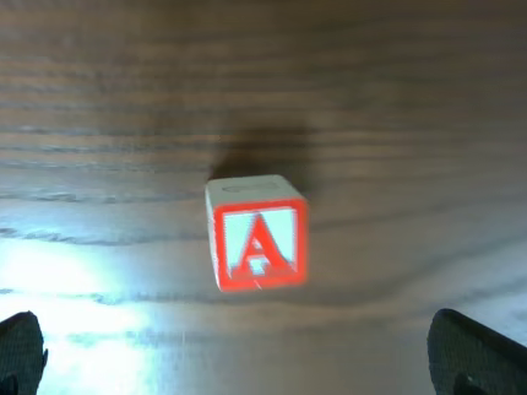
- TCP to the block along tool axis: 41 millimetres.
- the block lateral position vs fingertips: Right by 8 millimetres.
